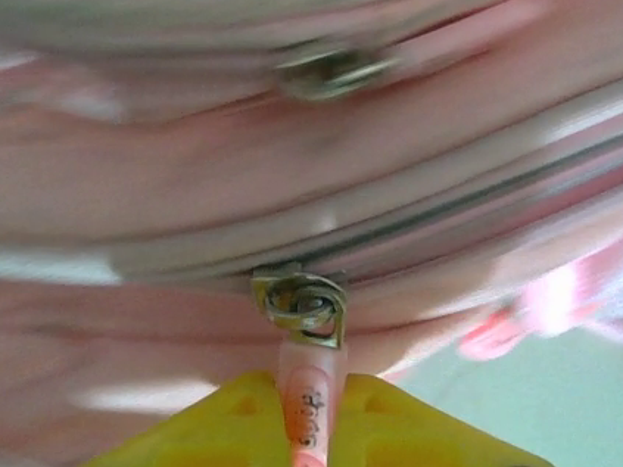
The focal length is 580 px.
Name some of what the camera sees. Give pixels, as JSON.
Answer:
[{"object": "metal slider", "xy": [301, 299]}]

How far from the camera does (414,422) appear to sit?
0.253 feet

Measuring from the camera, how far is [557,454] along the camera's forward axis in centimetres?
26.0

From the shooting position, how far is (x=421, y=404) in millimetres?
81

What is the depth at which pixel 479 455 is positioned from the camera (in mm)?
69

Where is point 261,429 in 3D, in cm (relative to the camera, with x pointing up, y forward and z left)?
(-2.5, 7.5, 0.6)

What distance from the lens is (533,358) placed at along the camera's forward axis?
0.258 m

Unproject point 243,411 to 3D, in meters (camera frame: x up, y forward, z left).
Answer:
(-0.024, 0.081, 0.009)

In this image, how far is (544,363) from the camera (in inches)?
10.23

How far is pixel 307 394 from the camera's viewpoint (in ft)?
0.283

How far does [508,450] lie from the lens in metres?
0.070
